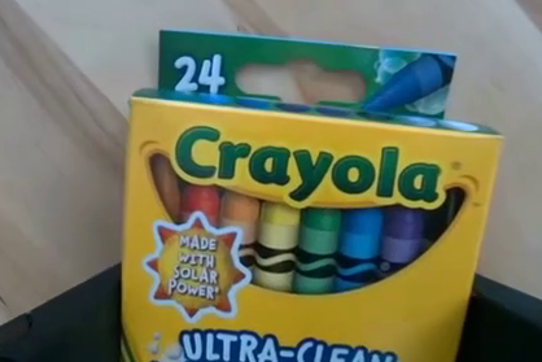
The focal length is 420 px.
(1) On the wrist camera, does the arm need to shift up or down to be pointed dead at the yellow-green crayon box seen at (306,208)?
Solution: up
